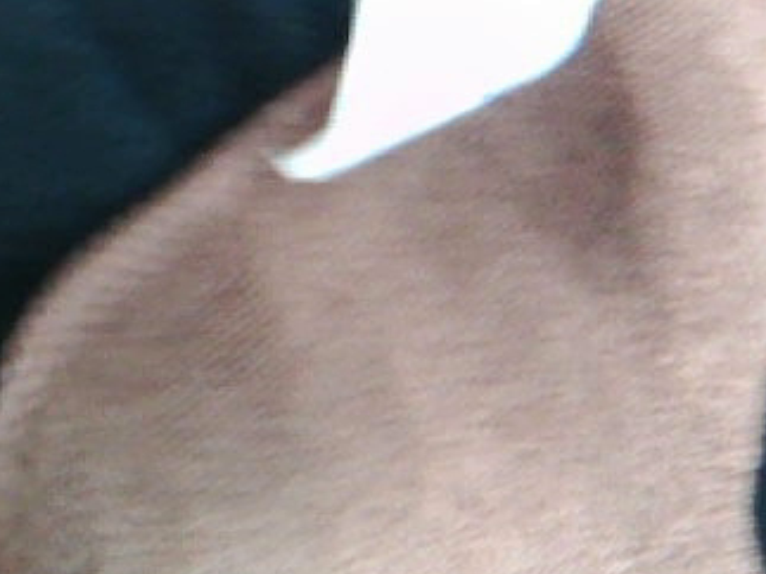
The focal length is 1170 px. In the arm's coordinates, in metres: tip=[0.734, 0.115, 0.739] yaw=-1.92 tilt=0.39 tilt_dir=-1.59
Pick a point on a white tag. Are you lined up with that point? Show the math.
White tag: at (468, 22)
Going straight down, the gripper lands at: (347, 375)
Gap right in the picture: about 0.009 m
Gap up in the picture: about 0.043 m
Picture right, in the arm's axes = (cos(yaw), sin(yaw)) = (cos(-1.92), sin(-1.92)) = (-0.342, -0.940)
Picture up, in the arm's axes = (-sin(yaw), cos(yaw)) = (0.940, -0.342)
Move = gap right * picture right + gap up * picture up = 0.009 * (-0.342, -0.940) + 0.043 * (0.940, -0.342) = (0.037, -0.023) m
New position = tip + move = (0.734, 0.115) + (0.037, -0.023) = (0.771, 0.092) m
Length of the move = sqrt(0.037^2 + (-0.023)^2) = 0.044 m
Lined up (within 0.02 m)? 0.044 >= 0.02, so no
